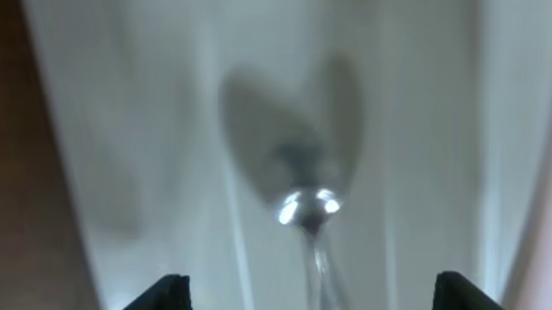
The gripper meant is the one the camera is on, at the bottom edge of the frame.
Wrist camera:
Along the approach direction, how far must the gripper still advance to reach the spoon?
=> 0.064m.
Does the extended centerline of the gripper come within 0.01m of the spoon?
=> Nope.
